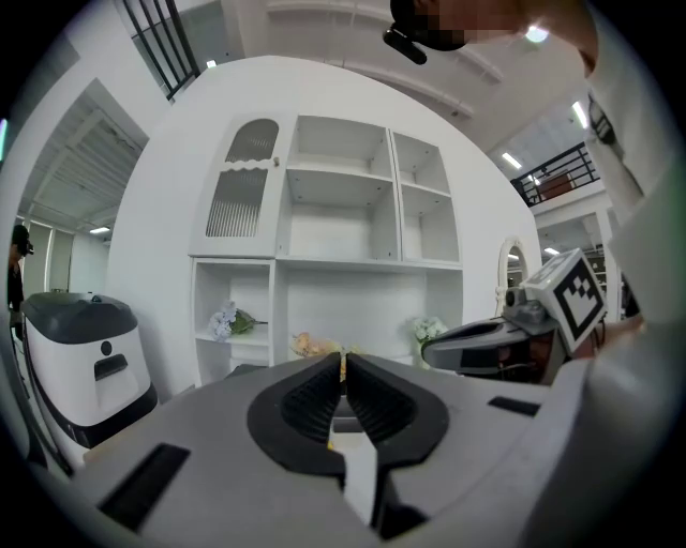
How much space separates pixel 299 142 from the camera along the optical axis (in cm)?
66.8

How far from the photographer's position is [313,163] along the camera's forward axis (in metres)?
0.76

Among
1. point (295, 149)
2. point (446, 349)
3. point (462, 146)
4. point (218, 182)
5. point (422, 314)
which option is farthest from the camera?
point (462, 146)

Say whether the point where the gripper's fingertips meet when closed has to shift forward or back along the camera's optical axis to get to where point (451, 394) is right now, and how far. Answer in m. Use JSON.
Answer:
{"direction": "back", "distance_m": 0.065}

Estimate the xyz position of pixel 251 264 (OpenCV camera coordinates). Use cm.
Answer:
(-28.4, -3.0, 46.8)

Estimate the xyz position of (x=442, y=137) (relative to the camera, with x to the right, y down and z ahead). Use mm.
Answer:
(827, -1136, 973)

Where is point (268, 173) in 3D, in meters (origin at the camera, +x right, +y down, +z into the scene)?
(-0.244, -0.335, 0.461)

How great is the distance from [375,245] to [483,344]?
0.64 m

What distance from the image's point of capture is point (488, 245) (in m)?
0.93

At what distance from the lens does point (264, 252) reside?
43.9 cm

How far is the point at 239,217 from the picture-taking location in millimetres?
440

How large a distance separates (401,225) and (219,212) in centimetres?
61.5

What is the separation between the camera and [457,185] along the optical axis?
36.44 inches

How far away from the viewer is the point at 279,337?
0.51 meters

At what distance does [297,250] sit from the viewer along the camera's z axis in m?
0.71

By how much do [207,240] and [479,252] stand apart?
1.44 meters

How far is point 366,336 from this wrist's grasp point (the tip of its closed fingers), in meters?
0.68

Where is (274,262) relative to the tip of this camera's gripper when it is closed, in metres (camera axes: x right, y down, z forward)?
(-0.207, -0.088, 0.349)

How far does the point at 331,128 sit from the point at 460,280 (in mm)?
875

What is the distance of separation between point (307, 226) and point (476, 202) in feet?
4.04

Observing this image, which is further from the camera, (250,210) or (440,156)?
(440,156)

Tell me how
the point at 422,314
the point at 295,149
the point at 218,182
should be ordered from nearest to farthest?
the point at 218,182
the point at 295,149
the point at 422,314

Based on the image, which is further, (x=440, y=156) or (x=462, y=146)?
(x=462, y=146)

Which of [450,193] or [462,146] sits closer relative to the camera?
[450,193]

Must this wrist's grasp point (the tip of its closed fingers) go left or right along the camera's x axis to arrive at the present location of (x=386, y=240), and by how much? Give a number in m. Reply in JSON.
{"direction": "right", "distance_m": 0.164}

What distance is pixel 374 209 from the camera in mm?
731

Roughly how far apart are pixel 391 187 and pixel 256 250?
52.4cm
